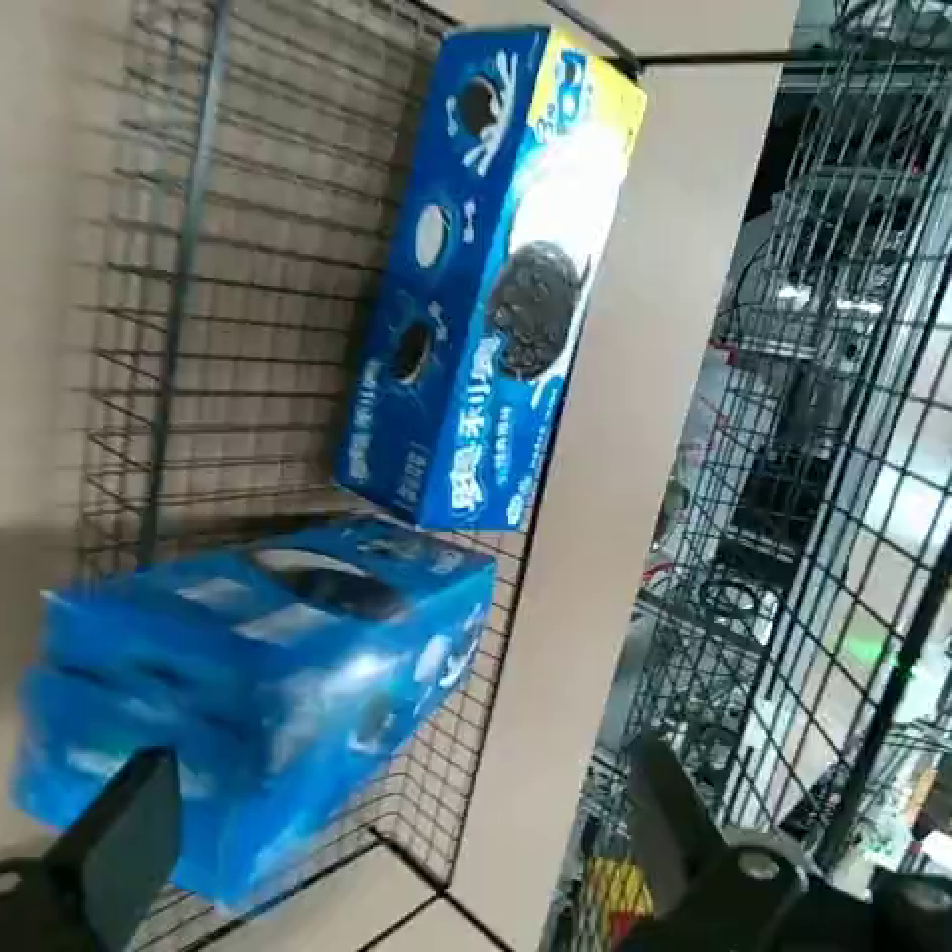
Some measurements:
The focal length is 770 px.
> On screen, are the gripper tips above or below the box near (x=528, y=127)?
Below.
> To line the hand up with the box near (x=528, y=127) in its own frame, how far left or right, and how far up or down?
32 mm to the right, 156 mm up.
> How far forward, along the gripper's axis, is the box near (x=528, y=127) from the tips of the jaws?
Roughly 110 mm.
